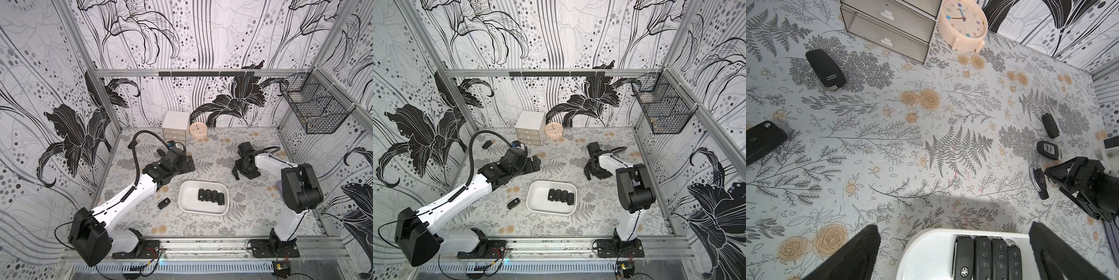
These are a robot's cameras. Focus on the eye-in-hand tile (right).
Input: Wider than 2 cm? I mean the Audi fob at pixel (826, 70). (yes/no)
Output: Yes
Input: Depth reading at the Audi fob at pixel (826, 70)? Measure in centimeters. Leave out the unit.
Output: 24.9
